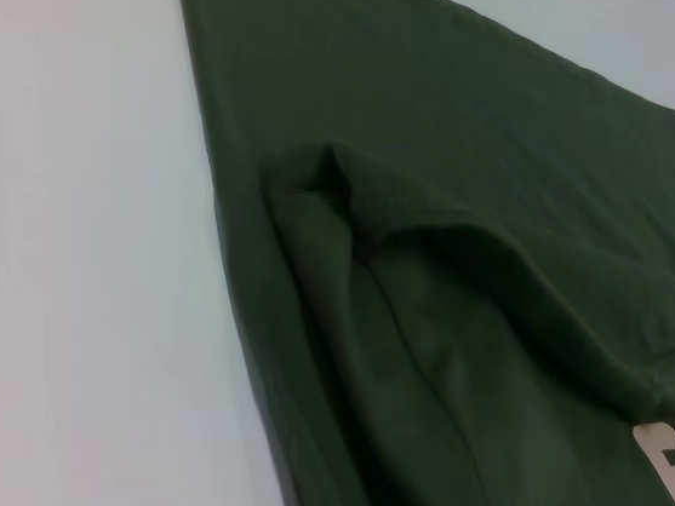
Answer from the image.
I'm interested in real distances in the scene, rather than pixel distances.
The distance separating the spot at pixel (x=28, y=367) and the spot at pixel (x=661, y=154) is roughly 51 cm.
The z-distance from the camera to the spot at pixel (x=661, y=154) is 56 cm.
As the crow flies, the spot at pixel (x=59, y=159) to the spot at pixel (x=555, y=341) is 20 cm.
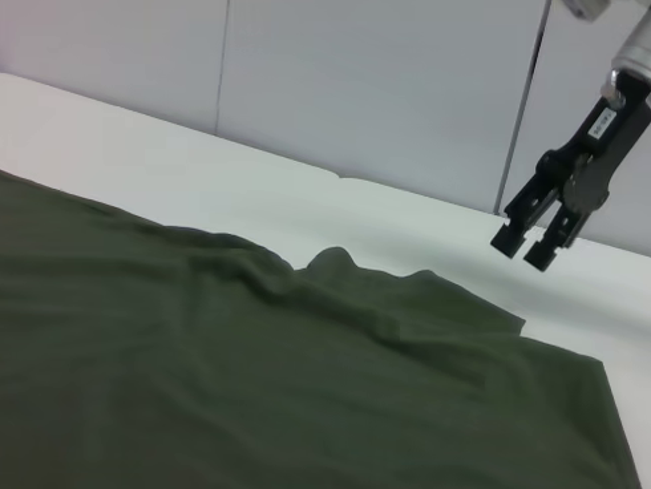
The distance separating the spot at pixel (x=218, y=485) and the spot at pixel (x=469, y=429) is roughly 15 cm.
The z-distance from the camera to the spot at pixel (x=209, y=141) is 98 cm.
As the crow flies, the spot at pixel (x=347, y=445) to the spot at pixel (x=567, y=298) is 33 cm.
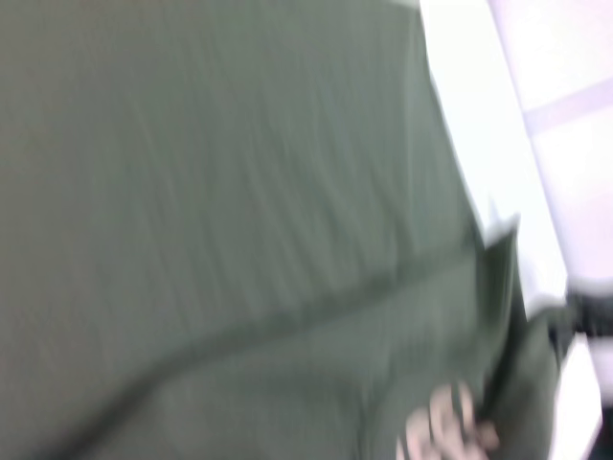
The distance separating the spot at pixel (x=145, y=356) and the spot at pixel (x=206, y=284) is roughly 5 cm.
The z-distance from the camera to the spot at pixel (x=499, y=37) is 88 cm.
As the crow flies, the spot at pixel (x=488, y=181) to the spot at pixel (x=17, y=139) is 55 cm.
